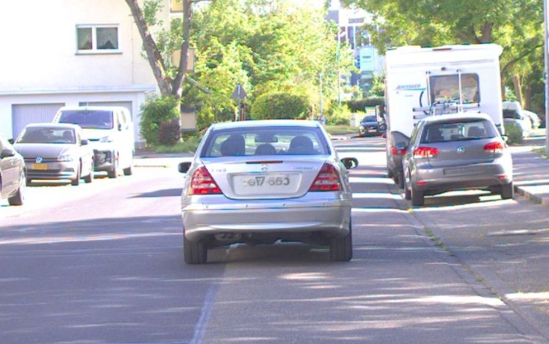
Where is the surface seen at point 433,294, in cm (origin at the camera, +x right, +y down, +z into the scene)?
(134, 102, 1850)

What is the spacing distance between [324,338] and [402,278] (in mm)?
5433

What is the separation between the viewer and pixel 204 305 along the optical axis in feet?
58.9

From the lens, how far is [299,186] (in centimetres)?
2071

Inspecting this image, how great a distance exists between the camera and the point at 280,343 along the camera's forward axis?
1497 cm

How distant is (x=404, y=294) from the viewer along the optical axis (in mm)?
18497

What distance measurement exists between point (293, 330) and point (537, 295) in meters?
3.25

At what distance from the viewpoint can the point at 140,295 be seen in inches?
745

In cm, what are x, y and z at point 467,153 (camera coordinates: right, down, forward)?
(320, -30, 3648)

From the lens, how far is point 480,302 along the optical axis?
17761 millimetres

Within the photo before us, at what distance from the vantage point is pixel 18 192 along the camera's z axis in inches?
1502

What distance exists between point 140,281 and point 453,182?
16.8 metres

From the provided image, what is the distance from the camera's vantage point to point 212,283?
66.4 feet

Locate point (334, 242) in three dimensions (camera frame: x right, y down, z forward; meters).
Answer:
(0.58, 0.68, 21.51)

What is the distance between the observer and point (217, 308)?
17.4 meters

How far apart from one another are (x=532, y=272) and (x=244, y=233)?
2723mm
